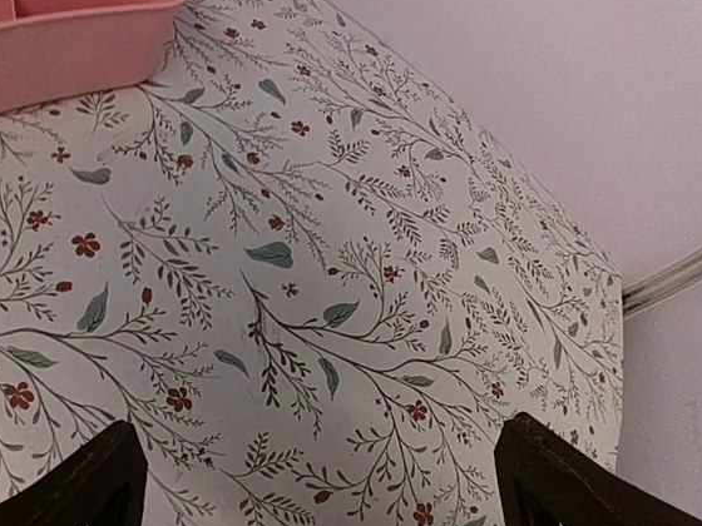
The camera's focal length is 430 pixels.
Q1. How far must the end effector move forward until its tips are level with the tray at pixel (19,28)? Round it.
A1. The tray at pixel (19,28): 0.15 m.

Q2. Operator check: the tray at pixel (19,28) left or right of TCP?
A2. For the tray at pixel (19,28), it's left.

